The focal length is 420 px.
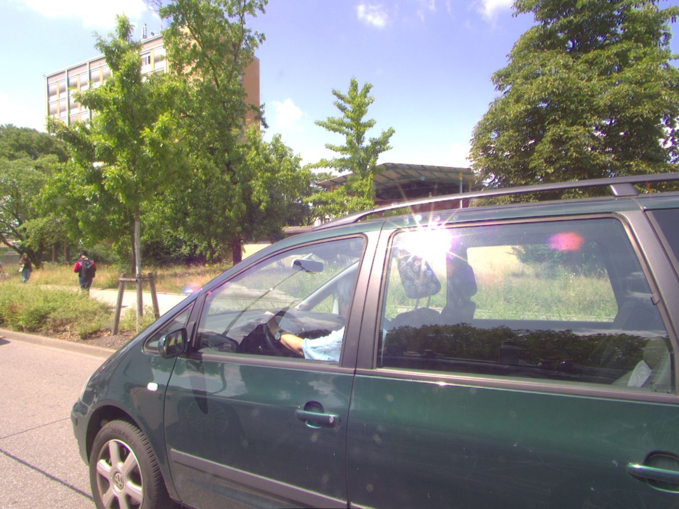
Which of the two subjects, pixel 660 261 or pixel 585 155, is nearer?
pixel 660 261

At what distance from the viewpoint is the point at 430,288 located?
1.59 metres

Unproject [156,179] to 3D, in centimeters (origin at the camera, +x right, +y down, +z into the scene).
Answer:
(-345, -136, 770)

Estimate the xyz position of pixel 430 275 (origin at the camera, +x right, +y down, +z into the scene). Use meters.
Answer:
(0.37, 0.09, 1.75)

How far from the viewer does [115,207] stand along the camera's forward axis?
769 centimetres

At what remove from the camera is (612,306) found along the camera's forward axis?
155 centimetres

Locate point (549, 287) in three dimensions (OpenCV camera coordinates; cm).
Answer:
(70, 11, 142)

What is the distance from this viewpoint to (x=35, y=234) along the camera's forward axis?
2544cm

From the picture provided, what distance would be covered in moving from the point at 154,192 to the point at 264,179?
947 centimetres

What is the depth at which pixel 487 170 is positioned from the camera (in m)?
15.0

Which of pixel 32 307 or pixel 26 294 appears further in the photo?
pixel 26 294

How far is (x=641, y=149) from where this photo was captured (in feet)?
42.4

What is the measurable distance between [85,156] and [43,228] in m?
22.8

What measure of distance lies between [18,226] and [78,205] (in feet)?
56.5

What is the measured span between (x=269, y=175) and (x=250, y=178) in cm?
410

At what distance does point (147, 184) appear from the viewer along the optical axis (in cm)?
765

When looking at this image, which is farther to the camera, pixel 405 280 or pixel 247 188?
pixel 247 188

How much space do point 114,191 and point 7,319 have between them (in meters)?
5.16

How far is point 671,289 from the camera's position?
3.86 feet

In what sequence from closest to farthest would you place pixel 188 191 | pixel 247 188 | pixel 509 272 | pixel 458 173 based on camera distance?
pixel 509 272 → pixel 247 188 → pixel 188 191 → pixel 458 173

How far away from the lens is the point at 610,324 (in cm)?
224

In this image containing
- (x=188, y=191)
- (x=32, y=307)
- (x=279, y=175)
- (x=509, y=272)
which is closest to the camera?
(x=509, y=272)

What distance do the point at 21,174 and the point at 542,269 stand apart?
33.1m
